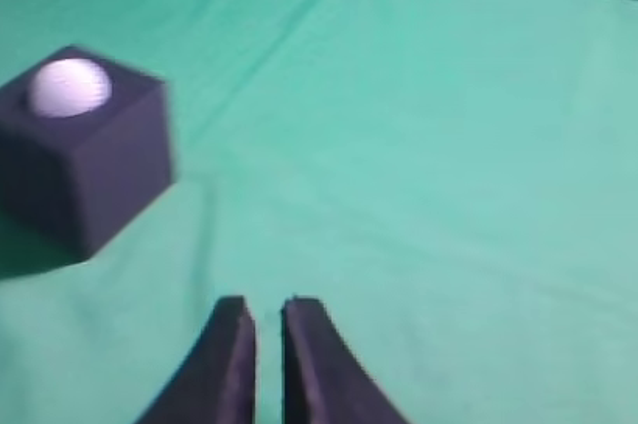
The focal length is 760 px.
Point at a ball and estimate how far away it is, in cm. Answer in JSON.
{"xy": [69, 86], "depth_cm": 41.9}
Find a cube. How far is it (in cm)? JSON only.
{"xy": [80, 149], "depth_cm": 40.2}
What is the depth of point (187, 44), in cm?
62.8
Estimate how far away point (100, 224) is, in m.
0.440
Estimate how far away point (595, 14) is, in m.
0.630
